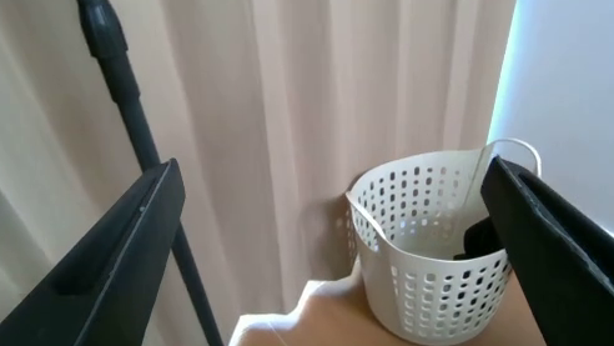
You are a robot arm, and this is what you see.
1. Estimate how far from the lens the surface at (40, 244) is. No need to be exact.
About 0.60 m from the camera.
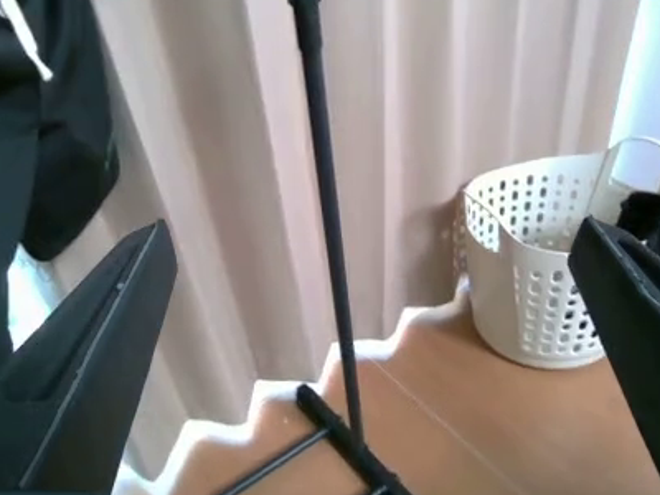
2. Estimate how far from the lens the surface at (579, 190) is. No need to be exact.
About 1.22 m from the camera.
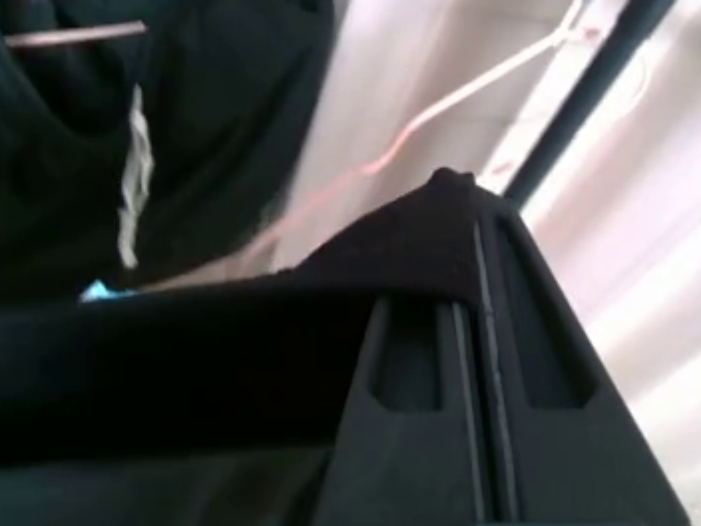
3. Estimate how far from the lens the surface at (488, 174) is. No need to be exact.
About 0.69 m from the camera.
